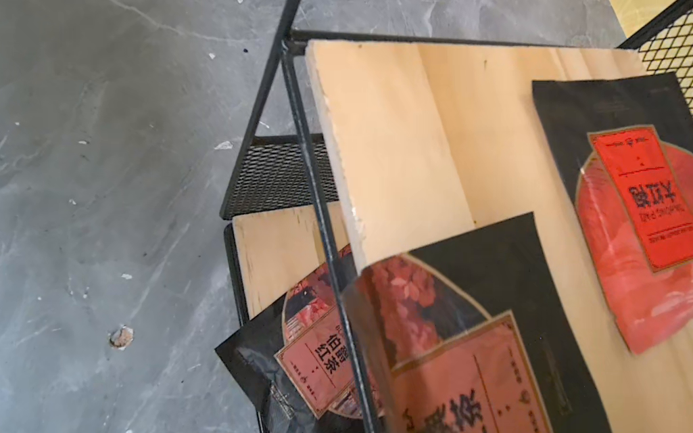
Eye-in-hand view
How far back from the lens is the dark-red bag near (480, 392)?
Roughly 10.7 cm.
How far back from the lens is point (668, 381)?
Roughly 13.4 cm.
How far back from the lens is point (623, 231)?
Roughly 14.2 cm.
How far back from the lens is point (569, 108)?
Roughly 15.5 cm.
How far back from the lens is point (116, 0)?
Roughly 30.2 cm.
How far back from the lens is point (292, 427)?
Roughly 23.9 cm.
